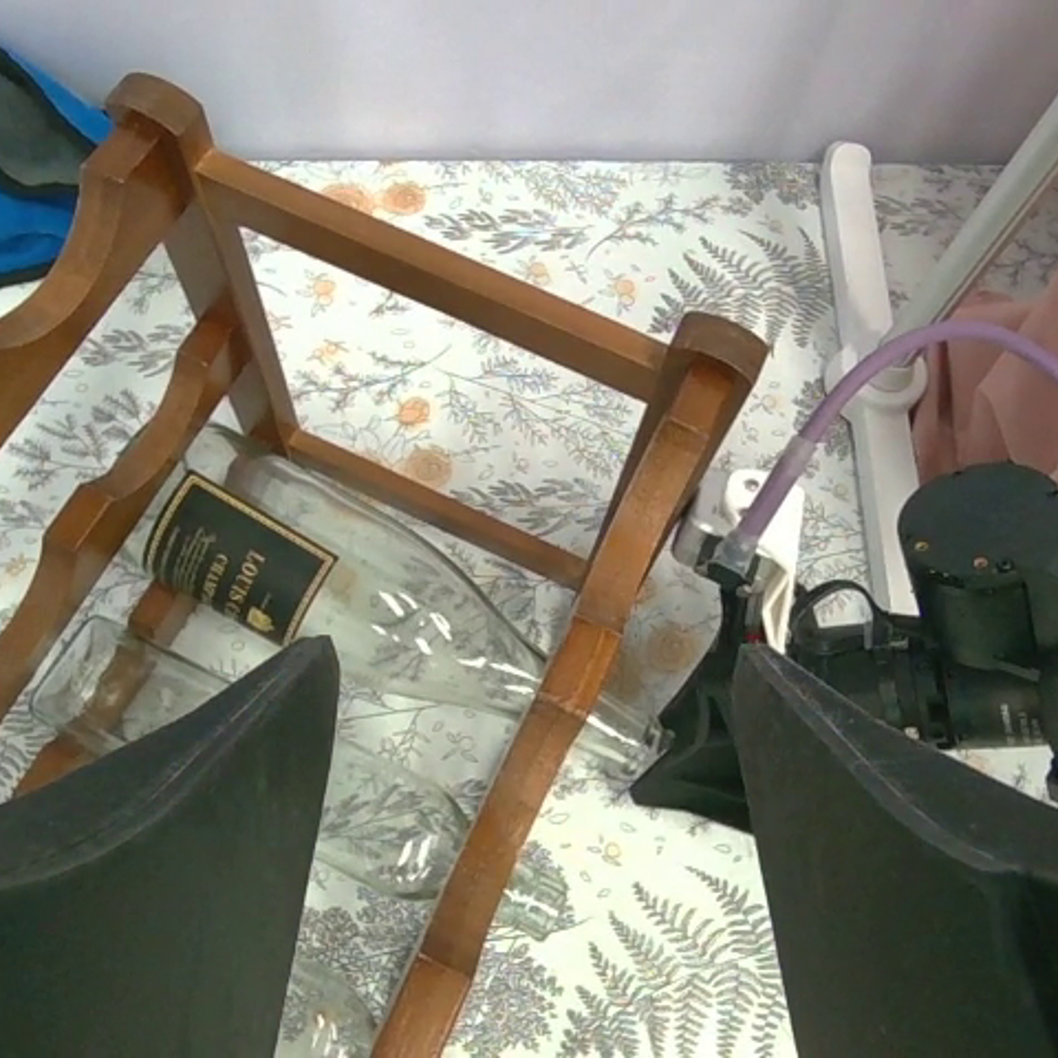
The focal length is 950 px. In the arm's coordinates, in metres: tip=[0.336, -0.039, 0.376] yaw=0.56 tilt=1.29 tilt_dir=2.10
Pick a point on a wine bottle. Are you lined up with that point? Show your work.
Wine bottle: at (254, 538)
Going straight down, the gripper lands at: (500, 787)
Error right in the picture ≈ -0.111 m
Error up in the picture ≈ 0.136 m
Picture right, in the arm's axes = (cos(yaw), sin(yaw)) = (cos(0.56), sin(0.56)) = (0.847, 0.531)
Picture up, in the arm's axes = (-sin(yaw), cos(yaw)) = (-0.531, 0.847)
Move = error right * picture right + error up * picture up = -0.111 * (0.847, 0.531) + 0.136 * (-0.531, 0.847) = (-0.166, 0.056) m
Goal = tip + move = (0.336, -0.039) + (-0.166, 0.056) = (0.170, 0.017) m
Distance to move = sqrt((-0.166)^2 + 0.056^2) = 0.175 m
Lined up (within 0.02 m)? 0.175 >= 0.02, so no
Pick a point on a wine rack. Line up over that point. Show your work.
Wine rack: at (168, 192)
Going straight down, the gripper lands at: (500, 787)
Error right in the picture ≈ -0.122 m
Error up in the picture ≈ 0.201 m
Picture right, in the arm's axes = (cos(yaw), sin(yaw)) = (cos(0.56), sin(0.56)) = (0.847, 0.531)
Picture up, in the arm's axes = (-sin(yaw), cos(yaw)) = (-0.531, 0.847)
Move = error right * picture right + error up * picture up = -0.122 * (0.847, 0.531) + 0.201 * (-0.531, 0.847) = (-0.210, 0.105) m
Goal = tip + move = (0.336, -0.039) + (-0.210, 0.105) = (0.126, 0.066) m
Distance to move = sqrt((-0.210)^2 + 0.105^2) = 0.235 m
Already lined up (within 0.02 m)? 0.235 >= 0.02, so no
